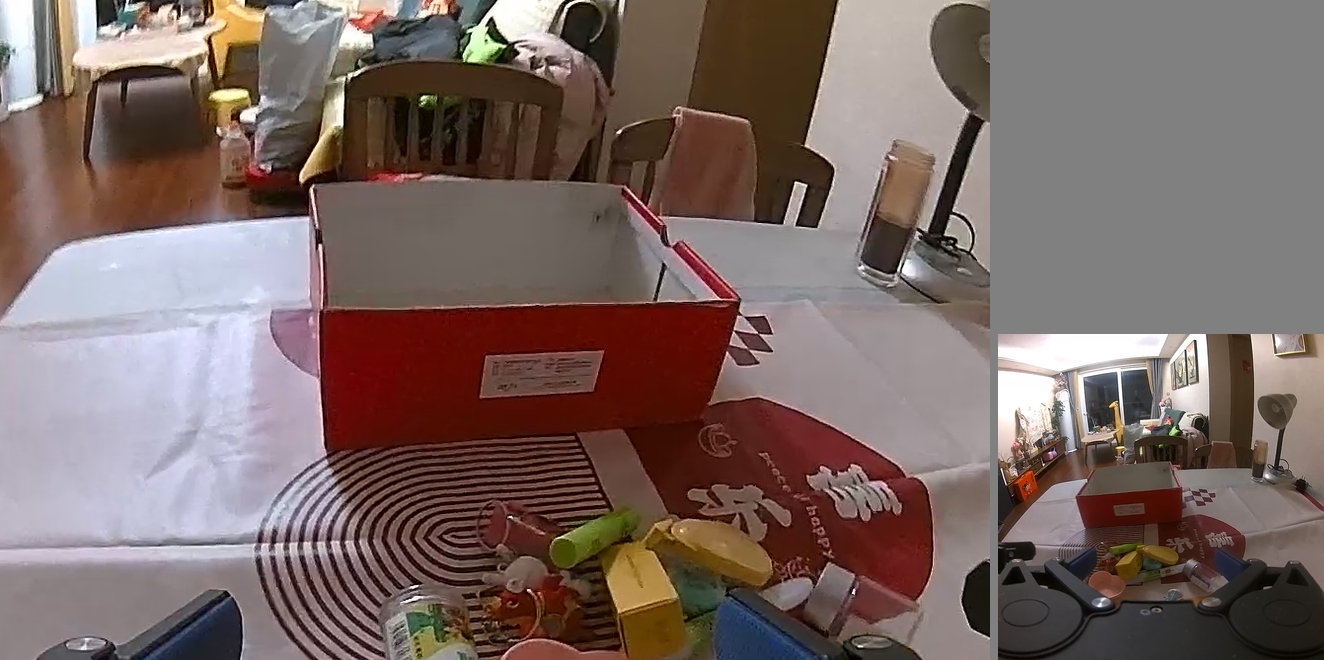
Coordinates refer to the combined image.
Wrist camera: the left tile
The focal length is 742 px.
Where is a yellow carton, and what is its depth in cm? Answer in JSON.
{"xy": [644, 594], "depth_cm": 33.4}
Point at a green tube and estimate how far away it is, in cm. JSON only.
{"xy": [592, 538], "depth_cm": 37.0}
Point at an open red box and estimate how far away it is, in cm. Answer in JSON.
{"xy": [525, 372], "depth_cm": 46.1}
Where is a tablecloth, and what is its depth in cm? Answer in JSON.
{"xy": [94, 434], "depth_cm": 46.0}
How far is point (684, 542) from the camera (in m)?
0.38
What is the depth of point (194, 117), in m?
3.41
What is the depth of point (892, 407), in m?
0.57
